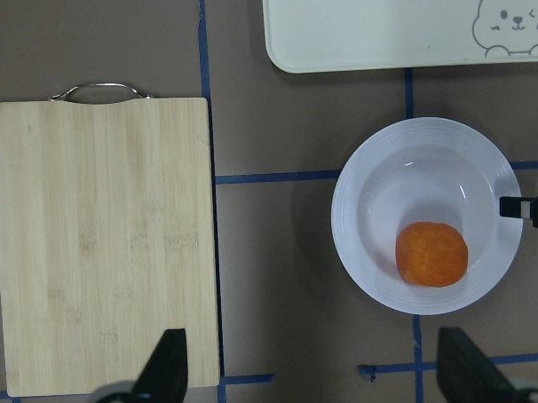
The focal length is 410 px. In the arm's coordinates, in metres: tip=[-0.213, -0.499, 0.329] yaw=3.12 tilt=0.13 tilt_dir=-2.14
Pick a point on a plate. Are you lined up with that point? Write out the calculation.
Plate: at (425, 168)
Spot straight below the gripper: (271, 239)
Gap right in the image ≈ 0.183 m
Gap up in the image ≈ 0.081 m
Image right, in the arm's axes = (cos(yaw), sin(yaw)) = (cos(3.12), sin(3.12)) = (-1.000, 0.022)
Image up, in the arm's axes = (-sin(yaw), cos(yaw)) = (-0.022, -1.000)
Move = gap right * image right + gap up * image up = 0.183 * (-1.000, 0.022) + 0.081 * (-0.022, -1.000) = (-0.185, -0.077) m
New position = tip + move = (-0.213, -0.499) + (-0.185, -0.077) = (-0.398, -0.576) m
Length of the move = sqrt((-0.185)^2 + (-0.077)^2) = 0.200 m
Lined up (within 0.02 m)? 0.200 >= 0.02, so no
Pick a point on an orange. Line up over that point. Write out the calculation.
Orange: at (431, 249)
Spot straight below the gripper: (271, 239)
Gap right in the image ≈ 0.163 m
Gap up in the image ≈ -0.006 m
Image right, in the arm's axes = (cos(yaw), sin(yaw)) = (cos(3.12), sin(3.12)) = (-1.000, 0.022)
Image up, in the arm's axes = (-sin(yaw), cos(yaw)) = (-0.022, -1.000)
Move = gap right * image right + gap up * image up = 0.163 * (-1.000, 0.022) + (-0.006) * (-0.022, -1.000) = (-0.163, 0.010) m
New position = tip + move = (-0.213, -0.499) + (-0.163, 0.010) = (-0.376, -0.489) m
Length of the move = sqrt((-0.163)^2 + 0.010^2) = 0.163 m
Lined up before moving (within 0.02 m)? 0.163 >= 0.02, so no
